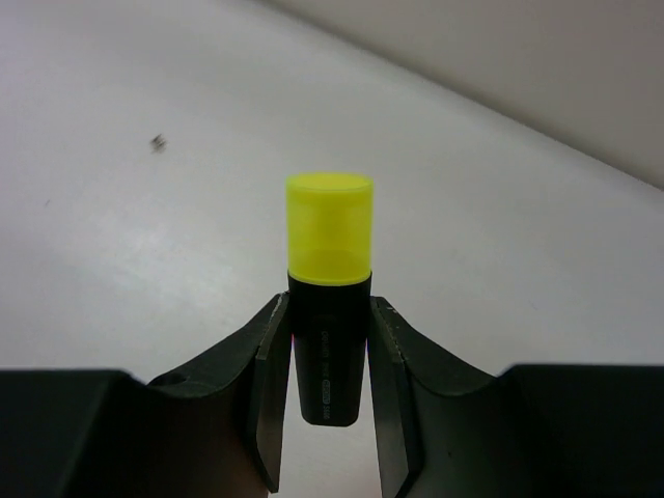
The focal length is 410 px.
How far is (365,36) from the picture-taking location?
0.533 meters

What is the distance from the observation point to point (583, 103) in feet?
1.596

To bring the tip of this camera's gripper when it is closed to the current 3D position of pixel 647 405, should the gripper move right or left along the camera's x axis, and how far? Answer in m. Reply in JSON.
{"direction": "right", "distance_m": 0.025}

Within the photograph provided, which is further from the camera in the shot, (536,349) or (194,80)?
(194,80)

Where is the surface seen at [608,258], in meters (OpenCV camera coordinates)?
(0.327, 0.014, 0.473)

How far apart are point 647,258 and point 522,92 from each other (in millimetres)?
251

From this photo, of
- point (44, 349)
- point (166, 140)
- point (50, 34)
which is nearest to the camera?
point (44, 349)

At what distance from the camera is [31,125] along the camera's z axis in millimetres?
415

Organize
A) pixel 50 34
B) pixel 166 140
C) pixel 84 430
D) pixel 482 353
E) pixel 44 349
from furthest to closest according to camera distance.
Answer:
pixel 50 34
pixel 166 140
pixel 482 353
pixel 44 349
pixel 84 430

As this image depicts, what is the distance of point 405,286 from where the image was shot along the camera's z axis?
41.5 centimetres

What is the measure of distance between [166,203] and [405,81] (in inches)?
13.14

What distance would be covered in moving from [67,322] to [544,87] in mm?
568

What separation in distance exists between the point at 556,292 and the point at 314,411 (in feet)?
1.296

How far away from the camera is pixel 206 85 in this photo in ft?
1.546

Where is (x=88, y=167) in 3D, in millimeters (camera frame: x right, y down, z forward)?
(-241, -80, 407)

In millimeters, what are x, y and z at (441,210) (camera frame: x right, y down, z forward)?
(127, -42, 458)

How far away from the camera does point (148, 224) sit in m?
0.394

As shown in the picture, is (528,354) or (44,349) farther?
(528,354)

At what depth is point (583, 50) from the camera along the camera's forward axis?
437mm

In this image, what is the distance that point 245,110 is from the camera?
18.37 inches

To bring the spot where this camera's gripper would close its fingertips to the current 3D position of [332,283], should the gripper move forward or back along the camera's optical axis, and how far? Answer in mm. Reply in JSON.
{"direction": "back", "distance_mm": 23}

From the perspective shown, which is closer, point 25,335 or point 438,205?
point 25,335

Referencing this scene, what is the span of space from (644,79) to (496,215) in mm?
210

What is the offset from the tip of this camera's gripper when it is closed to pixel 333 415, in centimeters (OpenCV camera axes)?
(0.2, 3.7, -0.8)

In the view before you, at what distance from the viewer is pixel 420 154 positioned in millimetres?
484

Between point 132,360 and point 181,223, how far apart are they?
5.26 inches

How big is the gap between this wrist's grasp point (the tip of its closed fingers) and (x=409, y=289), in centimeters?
27.8
